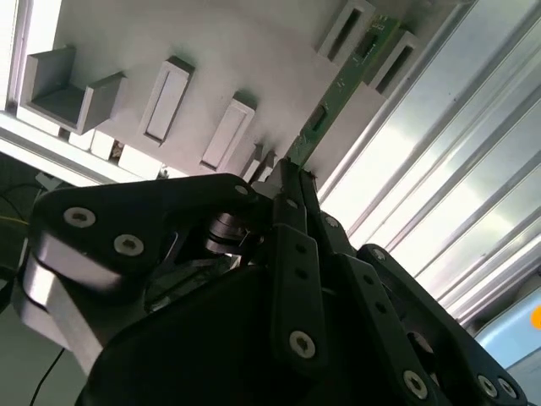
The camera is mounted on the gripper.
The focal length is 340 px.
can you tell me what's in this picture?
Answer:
a black robot gripper is holding a long, thin green board by its end above a grey surface with several slotted holders, next to shiny ridged metal rails.
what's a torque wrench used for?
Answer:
it's used to tighten a bolt or nut to a specific torque so it isn't too loose or too tight.
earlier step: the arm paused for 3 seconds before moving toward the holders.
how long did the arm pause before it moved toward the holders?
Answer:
it paused for 3 seconds.
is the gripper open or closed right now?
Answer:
closed on a green board
Tell me if the point located at (254, 51) is beyond 14 inches from the camera.
Answer:
no
how far the point located at (254, 51) from the surface at (368, 234)
Use inches.
Answer:
7 inches
